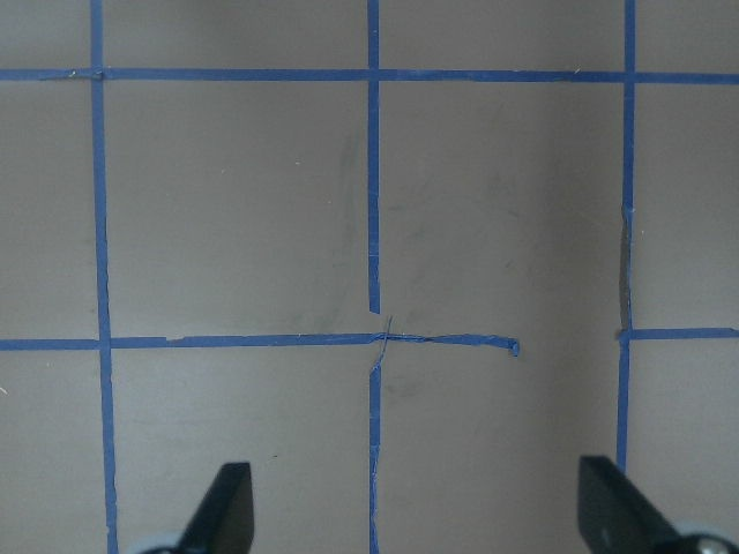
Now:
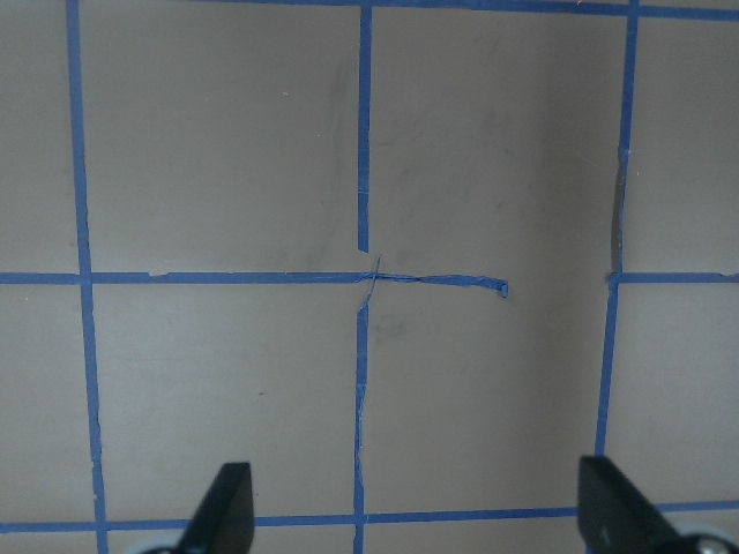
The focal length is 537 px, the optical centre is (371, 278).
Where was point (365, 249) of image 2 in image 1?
[376, 311]
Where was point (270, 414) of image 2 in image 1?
[284, 477]
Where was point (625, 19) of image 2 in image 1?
[622, 85]
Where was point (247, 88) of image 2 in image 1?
[261, 160]
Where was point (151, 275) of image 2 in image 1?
[168, 339]
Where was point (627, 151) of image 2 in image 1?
[631, 211]
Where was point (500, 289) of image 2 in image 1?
[511, 347]
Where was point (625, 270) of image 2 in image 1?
[635, 327]
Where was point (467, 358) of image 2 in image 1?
[480, 417]
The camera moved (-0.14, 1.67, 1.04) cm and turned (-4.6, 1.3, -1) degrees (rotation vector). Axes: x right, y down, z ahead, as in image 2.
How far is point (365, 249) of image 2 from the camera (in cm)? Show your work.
In image 1: (376, 311)
Lens distortion: small
Corrected for the turn = (376, 311) rotated by (4.6, -1.3, 1) degrees = (364, 268)
Disparity in y = 268 - 249 = 19 px
Pixels from centre = 268 - 278 = -10 px
Depth = (focal length * move down - pixels from centre * move ahead) / disparity = (537 * 1.67 - (-10) * 1.04) / 19 = (896.79 - (-10.4)) / 19 = 907.19 / 19 = 47.7 cm
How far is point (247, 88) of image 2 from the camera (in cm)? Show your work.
In image 1: (261, 160)
Lens distortion: small
Corrected for the turn = (261, 160) rotated by (4.6, -1.3, 1) degrees = (248, 111)
Disparity in y = 111 - 88 = 23 px
Pixels from centre = 111 - 278 = -167 px
Depth = (focal length * move down - pixels from centre * move ahead) / disparity = (537 * 1.67 - (-167) * 1.04) / 23 = (896.79 - (-173.68)) / 23 = 1070.47 / 23 = 46.5 cm
